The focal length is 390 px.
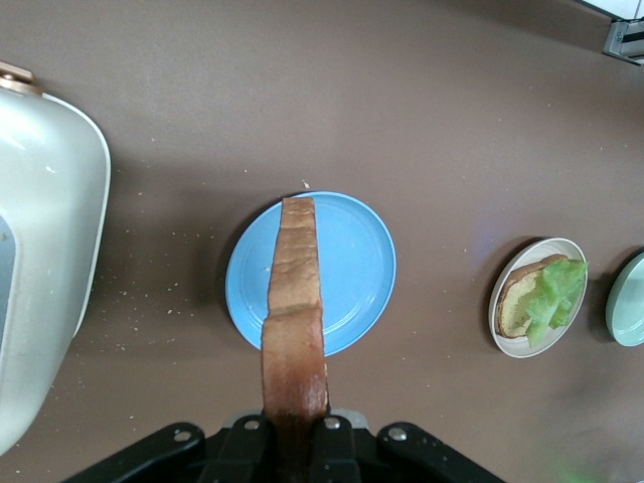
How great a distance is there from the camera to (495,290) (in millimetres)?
554

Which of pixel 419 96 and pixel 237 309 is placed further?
pixel 419 96

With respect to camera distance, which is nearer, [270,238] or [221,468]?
[221,468]

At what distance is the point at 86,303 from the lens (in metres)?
0.356

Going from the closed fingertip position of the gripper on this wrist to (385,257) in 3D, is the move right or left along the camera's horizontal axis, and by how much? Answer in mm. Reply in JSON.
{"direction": "right", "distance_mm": 81}

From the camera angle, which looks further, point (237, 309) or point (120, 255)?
point (237, 309)

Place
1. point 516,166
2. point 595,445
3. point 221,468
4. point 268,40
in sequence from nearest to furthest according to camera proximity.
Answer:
point 221,468
point 268,40
point 516,166
point 595,445

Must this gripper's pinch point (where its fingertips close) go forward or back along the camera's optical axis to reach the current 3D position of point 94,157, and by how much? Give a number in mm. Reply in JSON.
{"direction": "forward", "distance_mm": 112}

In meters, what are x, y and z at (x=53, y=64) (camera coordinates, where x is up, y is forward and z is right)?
(0.145, 0.309, -0.218)

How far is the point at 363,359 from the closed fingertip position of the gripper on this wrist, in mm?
373

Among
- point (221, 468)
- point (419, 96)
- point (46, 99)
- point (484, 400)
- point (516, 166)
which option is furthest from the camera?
point (484, 400)

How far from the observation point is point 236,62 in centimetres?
36.0

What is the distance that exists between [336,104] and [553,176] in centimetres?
35.7

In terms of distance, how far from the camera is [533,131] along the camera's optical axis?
0.522 m

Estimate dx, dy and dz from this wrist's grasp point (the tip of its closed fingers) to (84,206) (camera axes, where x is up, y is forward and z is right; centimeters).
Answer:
(8.6, 7.2, -13.7)

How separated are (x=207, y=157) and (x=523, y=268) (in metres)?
0.465

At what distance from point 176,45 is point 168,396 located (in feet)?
1.169

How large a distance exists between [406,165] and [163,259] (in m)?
0.288

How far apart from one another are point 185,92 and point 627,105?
0.624 meters

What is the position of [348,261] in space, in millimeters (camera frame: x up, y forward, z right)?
(-18, 458, 27)

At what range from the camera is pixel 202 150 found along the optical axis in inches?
14.57

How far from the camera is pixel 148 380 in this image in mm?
414

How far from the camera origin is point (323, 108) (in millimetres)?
403

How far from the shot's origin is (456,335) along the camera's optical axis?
576mm

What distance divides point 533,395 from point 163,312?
651 mm

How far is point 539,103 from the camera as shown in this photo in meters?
0.511

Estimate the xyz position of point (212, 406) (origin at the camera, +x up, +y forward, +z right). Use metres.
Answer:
(-0.187, 0.452, -0.132)
